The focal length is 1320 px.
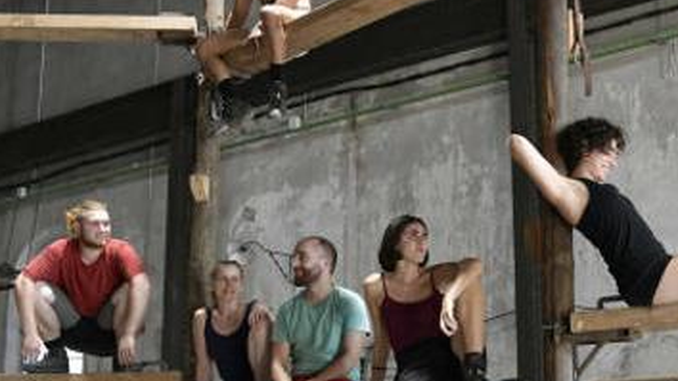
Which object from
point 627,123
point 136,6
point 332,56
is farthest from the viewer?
point 136,6

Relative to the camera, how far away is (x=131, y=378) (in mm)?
7394

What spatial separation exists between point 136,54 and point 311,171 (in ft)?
10.7

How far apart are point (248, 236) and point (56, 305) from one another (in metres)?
5.83

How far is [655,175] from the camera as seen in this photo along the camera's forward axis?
1008 centimetres

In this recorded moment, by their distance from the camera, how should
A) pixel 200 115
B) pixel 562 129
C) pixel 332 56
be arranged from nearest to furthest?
pixel 562 129, pixel 200 115, pixel 332 56

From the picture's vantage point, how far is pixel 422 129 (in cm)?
1187

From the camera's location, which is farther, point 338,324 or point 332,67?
point 332,67

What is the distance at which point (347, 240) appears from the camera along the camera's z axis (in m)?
12.4

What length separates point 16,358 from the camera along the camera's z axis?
1602cm

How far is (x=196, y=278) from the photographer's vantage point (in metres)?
7.70

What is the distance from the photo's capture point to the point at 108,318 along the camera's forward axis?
7.76m

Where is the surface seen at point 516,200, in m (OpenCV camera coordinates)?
(1.45, 0.08, 10.78)

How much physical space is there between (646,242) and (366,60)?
293 inches

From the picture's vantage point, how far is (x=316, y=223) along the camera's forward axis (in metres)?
12.8

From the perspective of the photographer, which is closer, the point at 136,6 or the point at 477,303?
the point at 477,303

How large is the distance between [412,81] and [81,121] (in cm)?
483

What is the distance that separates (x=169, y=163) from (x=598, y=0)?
549cm

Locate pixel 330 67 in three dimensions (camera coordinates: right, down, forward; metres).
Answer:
(-0.08, -1.17, 12.67)

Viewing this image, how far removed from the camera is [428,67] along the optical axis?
11919 mm

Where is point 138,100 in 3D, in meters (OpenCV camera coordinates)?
(-2.14, -0.98, 14.57)

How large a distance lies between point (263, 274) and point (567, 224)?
8.18 metres

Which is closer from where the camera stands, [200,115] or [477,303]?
[477,303]
